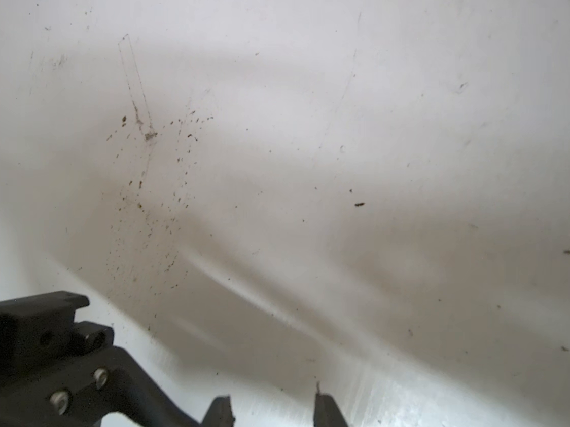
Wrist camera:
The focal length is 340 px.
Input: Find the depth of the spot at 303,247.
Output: about 17.2 cm
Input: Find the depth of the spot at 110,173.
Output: about 25.0 cm
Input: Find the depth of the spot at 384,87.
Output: about 16.0 cm
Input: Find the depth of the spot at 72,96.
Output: about 28.2 cm
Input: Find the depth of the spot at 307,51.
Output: about 18.1 cm
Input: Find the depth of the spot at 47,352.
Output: about 13.2 cm
